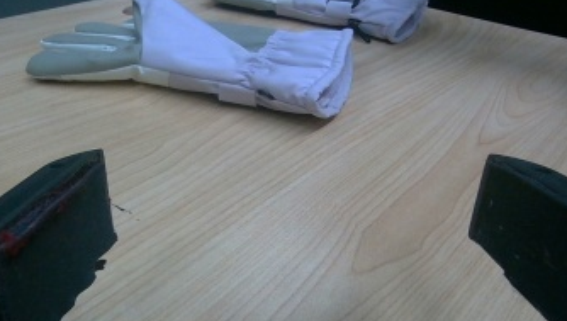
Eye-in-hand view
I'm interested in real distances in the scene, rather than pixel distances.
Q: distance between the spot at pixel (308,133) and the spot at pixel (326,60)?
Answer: ~0.050 m.
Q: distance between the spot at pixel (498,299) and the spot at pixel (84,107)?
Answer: ~0.257 m.
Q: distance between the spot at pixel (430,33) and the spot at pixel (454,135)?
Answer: ~0.189 m.
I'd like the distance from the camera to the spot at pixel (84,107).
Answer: ~0.245 m.
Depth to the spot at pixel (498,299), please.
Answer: ~0.146 m.
